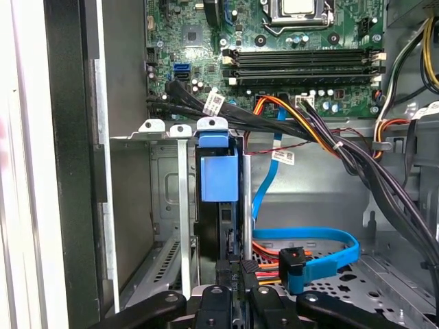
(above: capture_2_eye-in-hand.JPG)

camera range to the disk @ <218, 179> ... 0.156 m
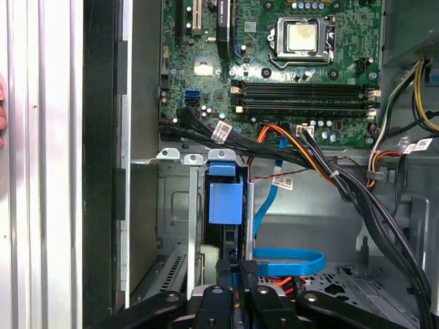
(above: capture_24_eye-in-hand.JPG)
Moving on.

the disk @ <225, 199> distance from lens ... 0.174 m
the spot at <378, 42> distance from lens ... 0.301 m
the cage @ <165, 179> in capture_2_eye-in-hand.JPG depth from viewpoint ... 0.314 m
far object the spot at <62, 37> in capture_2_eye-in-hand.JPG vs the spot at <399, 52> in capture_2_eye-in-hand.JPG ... The spot at <399, 52> in capture_2_eye-in-hand.JPG
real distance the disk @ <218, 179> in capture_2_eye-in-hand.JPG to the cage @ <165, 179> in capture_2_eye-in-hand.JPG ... 0.169 m
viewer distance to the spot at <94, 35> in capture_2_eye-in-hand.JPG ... 0.140 m
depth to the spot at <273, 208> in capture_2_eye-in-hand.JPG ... 0.317 m
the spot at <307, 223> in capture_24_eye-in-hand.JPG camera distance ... 0.330 m
